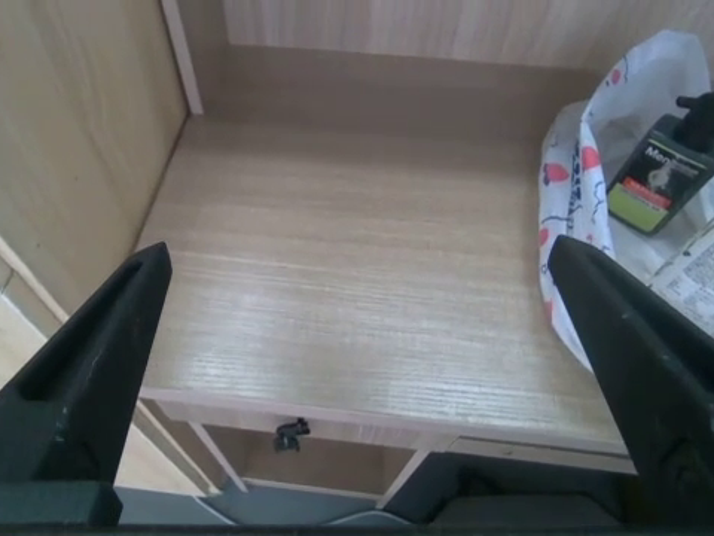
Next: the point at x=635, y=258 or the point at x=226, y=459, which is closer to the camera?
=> the point at x=635, y=258
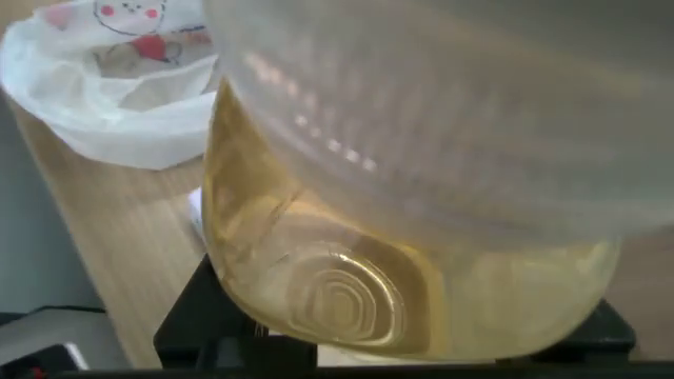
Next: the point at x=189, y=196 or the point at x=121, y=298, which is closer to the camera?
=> the point at x=121, y=298
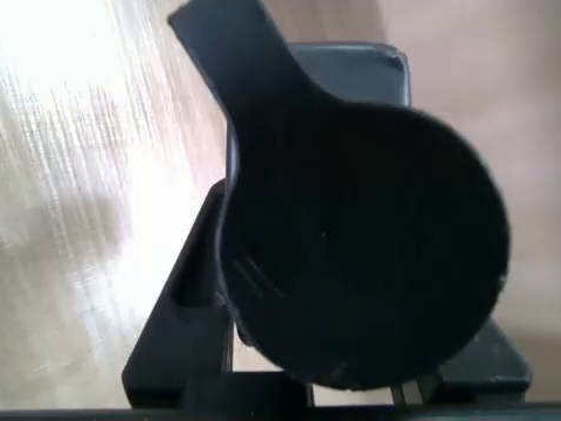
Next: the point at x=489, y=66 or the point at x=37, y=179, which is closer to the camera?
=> the point at x=37, y=179
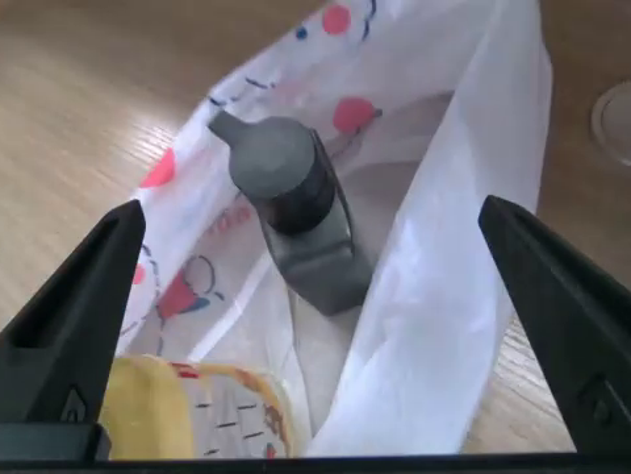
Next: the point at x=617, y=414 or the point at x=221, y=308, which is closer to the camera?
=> the point at x=617, y=414
